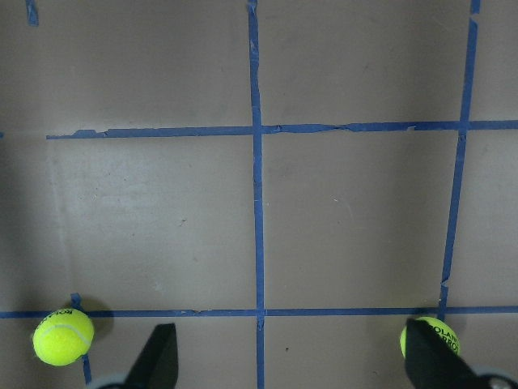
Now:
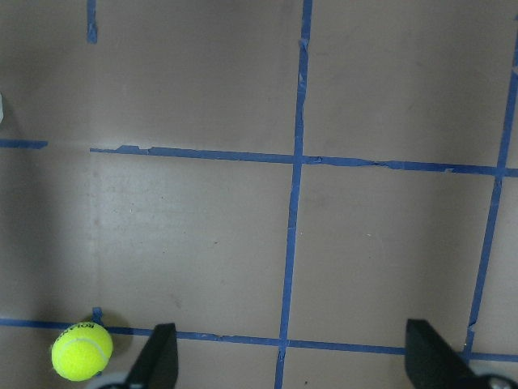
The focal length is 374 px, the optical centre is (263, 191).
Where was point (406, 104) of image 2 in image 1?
[363, 64]
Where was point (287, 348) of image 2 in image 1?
[265, 318]
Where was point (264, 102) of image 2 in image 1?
[217, 73]
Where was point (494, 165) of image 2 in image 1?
[457, 119]
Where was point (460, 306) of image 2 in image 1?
[432, 263]
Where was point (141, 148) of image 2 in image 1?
[97, 132]
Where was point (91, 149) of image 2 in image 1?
[47, 137]
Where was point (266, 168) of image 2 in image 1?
[226, 141]
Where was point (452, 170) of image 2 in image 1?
[414, 128]
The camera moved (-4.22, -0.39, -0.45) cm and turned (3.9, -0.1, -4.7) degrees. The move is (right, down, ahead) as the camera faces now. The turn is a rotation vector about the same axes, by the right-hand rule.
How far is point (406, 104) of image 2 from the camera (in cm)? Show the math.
Same point in image 1: (363, 64)
Lens distortion: small
With the camera's turn undone = (363, 64) rotated by (-3.9, 0.1, 4.7) degrees = (371, 100)
Parallax in x = 371 − 406 = -35 px
Pixels from centre = 371 − 263 = 108 px
Depth = (focal length × move right − pixels from centre × move ahead) ÷ parallax = (374 × (-4.22) − 108 × (-0.45)) ÷ (-35) = (-1578.28 − (-48.6)) ÷ (-35) = -1529.68 ÷ (-35) = 43.7 cm
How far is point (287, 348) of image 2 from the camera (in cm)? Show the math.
Same point in image 1: (265, 318)
Lens distortion: small
With the camera's turn undone = (265, 318) rotated by (-3.9, 0.1, 4.7) degrees = (254, 347)
Parallax in x = 254 − 287 = -33 px
Pixels from centre = 254 − 263 = -9 px
Depth = (focal length × move right − pixels from centre × move ahead) ÷ parallax = (374 × (-4.22) − (-9) × (-0.45)) ÷ (-33) = (-1578.28 − 4.05) ÷ (-33) = -1582.33 ÷ (-33) = 47.9 cm
